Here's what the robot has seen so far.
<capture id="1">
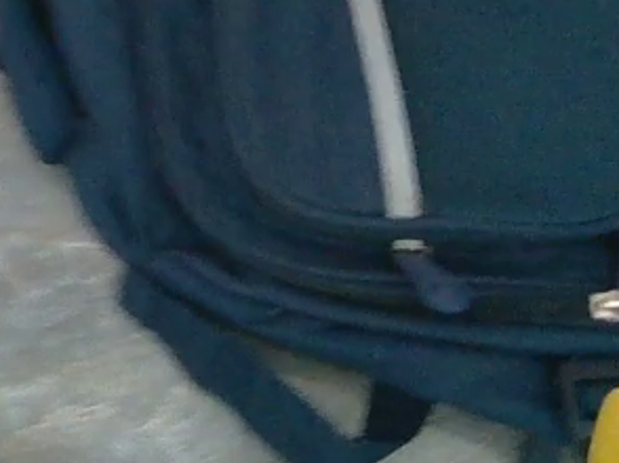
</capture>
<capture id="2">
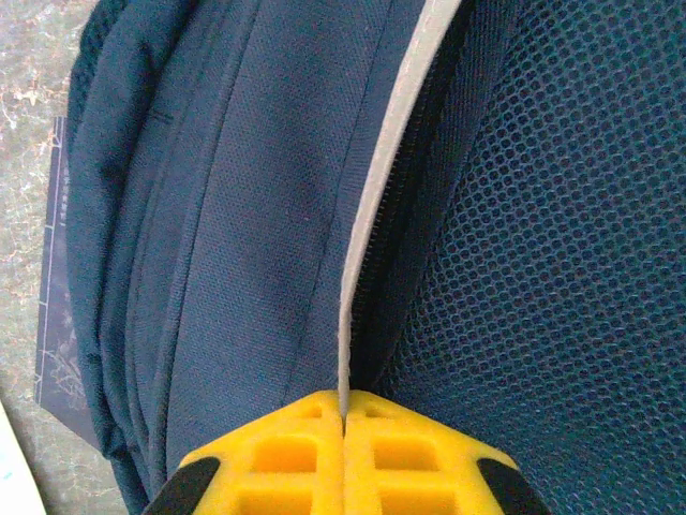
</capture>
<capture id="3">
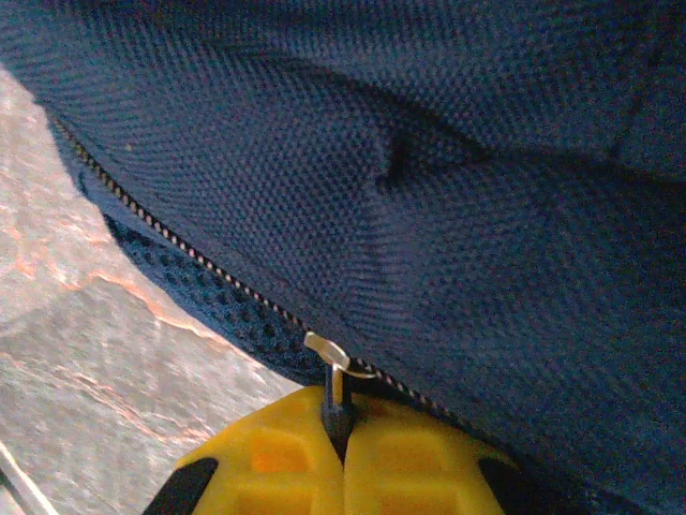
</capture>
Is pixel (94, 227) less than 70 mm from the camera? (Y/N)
N
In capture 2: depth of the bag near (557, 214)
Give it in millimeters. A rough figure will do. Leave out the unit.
85
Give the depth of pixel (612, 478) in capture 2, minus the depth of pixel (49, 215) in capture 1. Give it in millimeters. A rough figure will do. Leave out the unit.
-246
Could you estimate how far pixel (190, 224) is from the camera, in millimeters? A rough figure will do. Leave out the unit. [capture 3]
72
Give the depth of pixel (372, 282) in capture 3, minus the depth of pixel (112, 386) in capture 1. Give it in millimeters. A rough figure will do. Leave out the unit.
-251
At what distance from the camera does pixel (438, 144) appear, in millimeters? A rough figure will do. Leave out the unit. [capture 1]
284
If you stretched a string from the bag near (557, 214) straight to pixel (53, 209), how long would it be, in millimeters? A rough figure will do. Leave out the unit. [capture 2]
278
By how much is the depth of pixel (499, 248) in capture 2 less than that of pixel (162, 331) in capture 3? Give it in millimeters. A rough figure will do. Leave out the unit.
46
